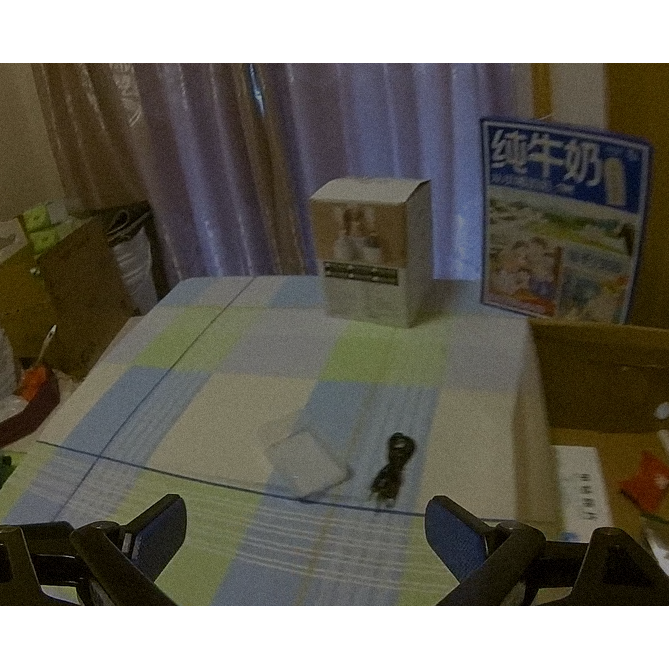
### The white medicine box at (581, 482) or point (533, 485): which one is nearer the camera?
point (533, 485)

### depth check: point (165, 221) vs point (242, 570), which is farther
point (165, 221)

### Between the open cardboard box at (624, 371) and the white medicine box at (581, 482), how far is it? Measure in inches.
4.7 inches

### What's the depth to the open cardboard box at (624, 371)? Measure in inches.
14.4 inches

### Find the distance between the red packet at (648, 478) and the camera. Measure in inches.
13.0 inches

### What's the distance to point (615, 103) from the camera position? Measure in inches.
19.8 inches

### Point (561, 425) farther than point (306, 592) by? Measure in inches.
4.2 inches

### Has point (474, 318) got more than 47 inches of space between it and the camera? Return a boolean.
false

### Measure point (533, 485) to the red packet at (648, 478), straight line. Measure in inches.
6.6 inches

